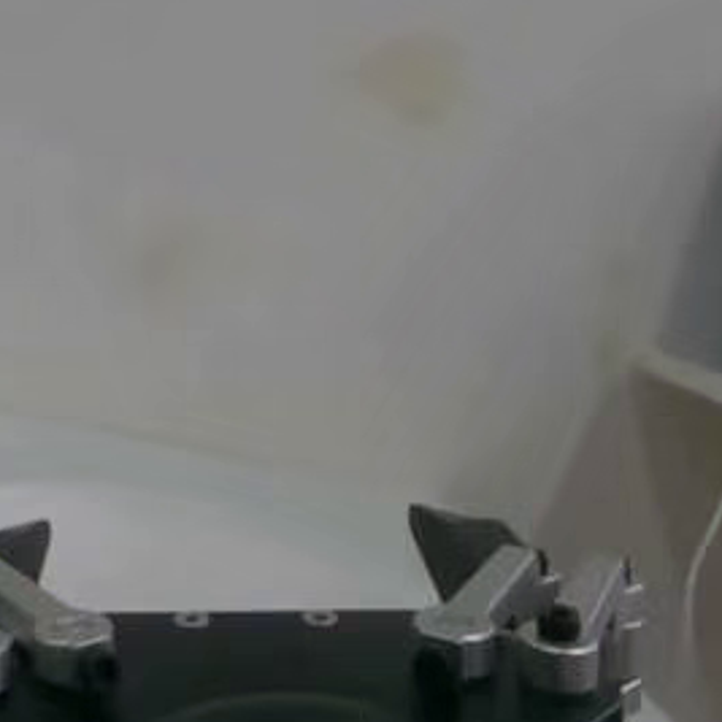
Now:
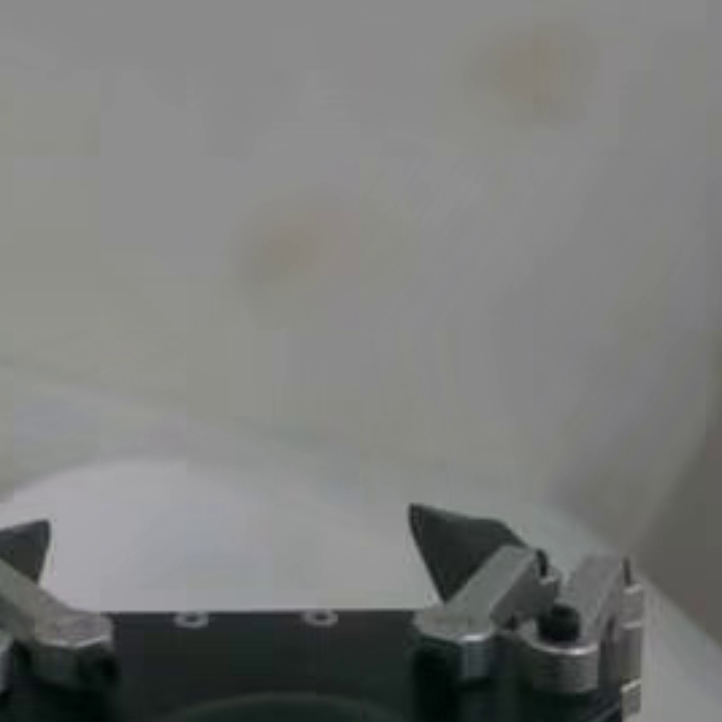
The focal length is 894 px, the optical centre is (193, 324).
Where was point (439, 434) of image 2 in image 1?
[332, 440]
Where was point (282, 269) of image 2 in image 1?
[170, 280]
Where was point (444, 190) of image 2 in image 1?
[329, 198]
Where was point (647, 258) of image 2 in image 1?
[527, 260]
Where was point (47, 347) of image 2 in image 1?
out of view
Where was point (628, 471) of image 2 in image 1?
[517, 470]
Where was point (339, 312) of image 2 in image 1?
[229, 322]
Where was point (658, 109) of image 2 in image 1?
[533, 115]
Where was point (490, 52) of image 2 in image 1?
[370, 61]
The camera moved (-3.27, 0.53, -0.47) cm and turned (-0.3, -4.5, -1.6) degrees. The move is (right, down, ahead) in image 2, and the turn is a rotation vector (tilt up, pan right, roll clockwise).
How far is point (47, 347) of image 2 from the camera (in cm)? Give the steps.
Match in image 1: out of view, so can't triangulate
Depth by eye ≈ 71.1 cm
